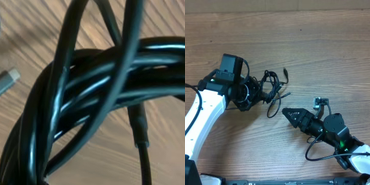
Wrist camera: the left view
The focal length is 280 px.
[request] whats closer to the camera the spot at (56, 112) or the spot at (49, 47)
Use a full sentence.
[reply] Between the spot at (56, 112) and the spot at (49, 47), the one that comes first in depth is the spot at (56, 112).
[request] whats closer to the camera the spot at (170, 170) or the spot at (123, 135)
Use a full sentence.
[reply] Between the spot at (170, 170) and the spot at (123, 135), the one that comes first in depth is the spot at (123, 135).
[request] whats closer to the camera the spot at (0, 52) or the spot at (6, 113)
Use a full sentence.
[reply] Between the spot at (0, 52) and the spot at (6, 113), the one that comes first in depth is the spot at (0, 52).
[request] how far is it the spot at (56, 112) to the spot at (49, 47)
Measure in meters. Round it. Use a full sentence.
[reply] The real-world distance between the spot at (56, 112) and the spot at (49, 47) is approximately 0.15 m.
[request] Tell me how far into the scene the spot at (49, 17) sits, measured from the camera. Measure in meters. Round it. Use a full sentence.
[reply] The depth at the spot at (49, 17) is 0.21 m.
[request] Tell me the distance between the spot at (170, 170) and the spot at (0, 52). Measure in meters. Round it. Use a full sentence.
[reply] distance from the spot at (170, 170) to the spot at (0, 52) is roughly 0.54 m
